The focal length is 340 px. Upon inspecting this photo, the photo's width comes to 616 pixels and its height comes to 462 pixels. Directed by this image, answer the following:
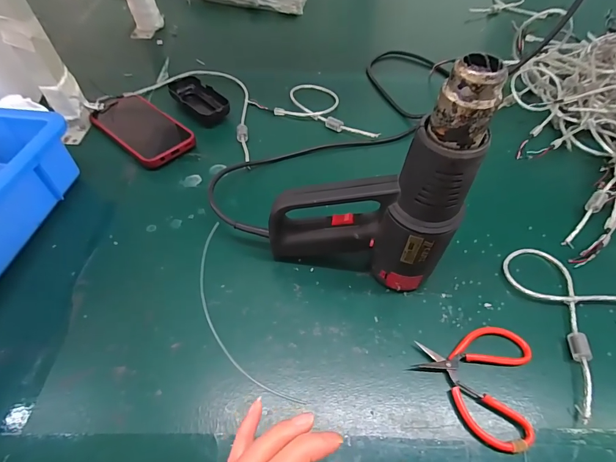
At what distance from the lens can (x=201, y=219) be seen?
16.97 inches

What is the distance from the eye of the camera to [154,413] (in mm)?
298

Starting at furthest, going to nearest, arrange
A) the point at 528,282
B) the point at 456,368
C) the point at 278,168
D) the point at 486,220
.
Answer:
the point at 278,168
the point at 486,220
the point at 528,282
the point at 456,368

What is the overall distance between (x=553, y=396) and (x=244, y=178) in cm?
42.6

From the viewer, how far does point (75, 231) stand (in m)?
0.418

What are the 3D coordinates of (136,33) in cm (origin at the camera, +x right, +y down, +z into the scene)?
(-33.0, -38.0, 70.6)

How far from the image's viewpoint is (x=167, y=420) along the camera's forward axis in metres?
0.294

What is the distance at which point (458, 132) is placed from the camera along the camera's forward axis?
0.233 m

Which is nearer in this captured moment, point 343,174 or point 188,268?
point 188,268

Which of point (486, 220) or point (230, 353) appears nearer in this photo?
point (230, 353)

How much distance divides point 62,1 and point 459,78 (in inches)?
38.35

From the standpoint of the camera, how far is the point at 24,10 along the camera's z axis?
0.427m

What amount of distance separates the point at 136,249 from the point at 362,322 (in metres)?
0.270

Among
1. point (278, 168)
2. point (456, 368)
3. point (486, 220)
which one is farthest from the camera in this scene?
point (278, 168)

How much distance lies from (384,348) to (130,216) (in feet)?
1.124

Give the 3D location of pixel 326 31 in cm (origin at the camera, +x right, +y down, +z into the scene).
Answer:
(3.9, -41.6, 75.3)

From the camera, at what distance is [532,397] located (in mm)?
303

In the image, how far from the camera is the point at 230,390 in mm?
307

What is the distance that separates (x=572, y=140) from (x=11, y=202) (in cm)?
71.3

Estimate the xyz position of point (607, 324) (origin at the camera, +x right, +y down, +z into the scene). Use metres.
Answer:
(0.314, 0.099, 0.344)

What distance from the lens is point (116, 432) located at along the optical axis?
0.943 feet

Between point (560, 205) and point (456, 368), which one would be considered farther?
point (560, 205)

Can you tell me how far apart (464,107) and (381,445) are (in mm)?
271
